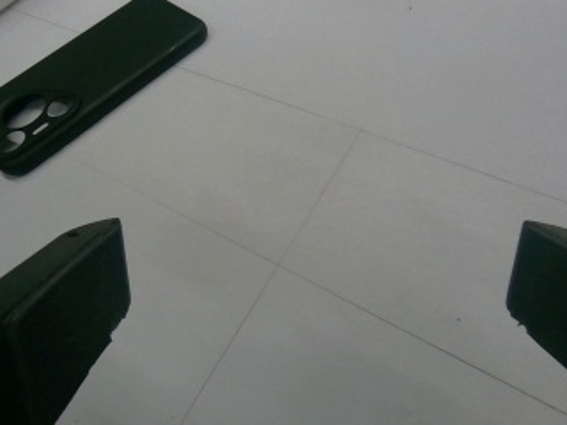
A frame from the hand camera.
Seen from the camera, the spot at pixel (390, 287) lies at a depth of 17.7 cm.
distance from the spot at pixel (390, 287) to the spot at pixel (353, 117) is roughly 10.3 cm
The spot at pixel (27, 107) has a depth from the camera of 25.2 cm.
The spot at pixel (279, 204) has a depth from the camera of 20.5 cm.
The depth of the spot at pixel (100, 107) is 24.5 cm.
